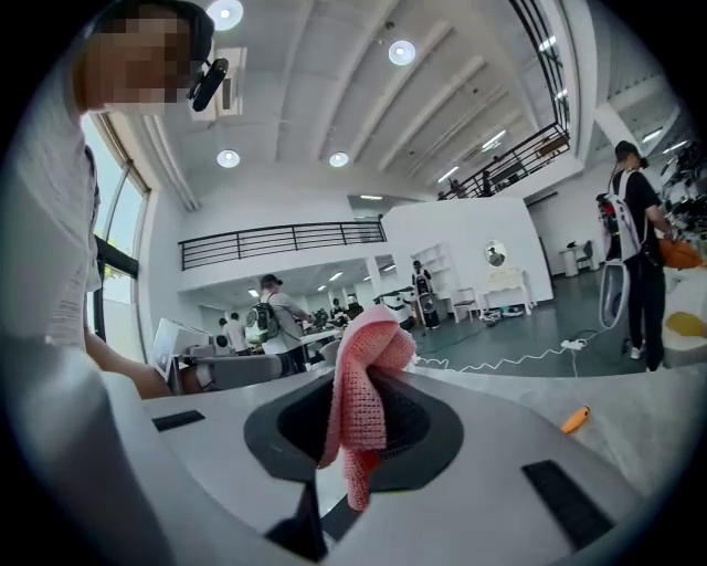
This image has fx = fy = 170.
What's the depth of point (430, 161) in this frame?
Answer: 595.5 cm
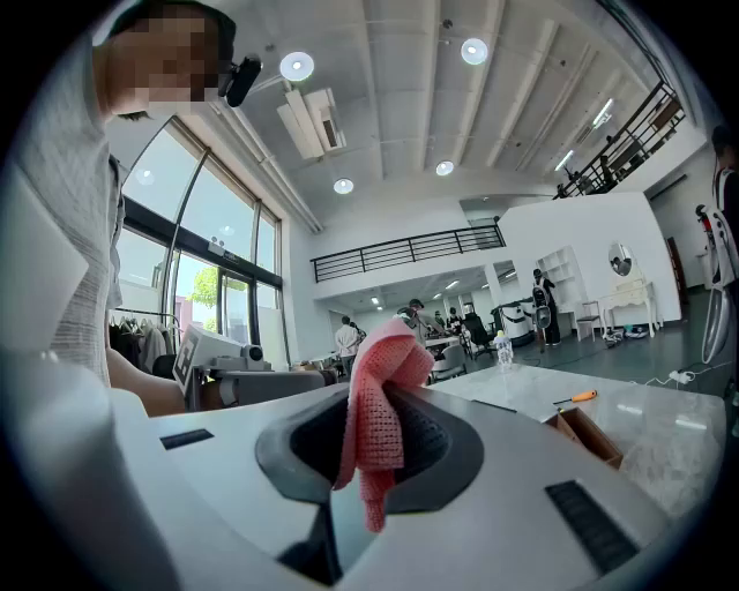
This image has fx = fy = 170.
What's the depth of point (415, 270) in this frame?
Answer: 493.9 cm
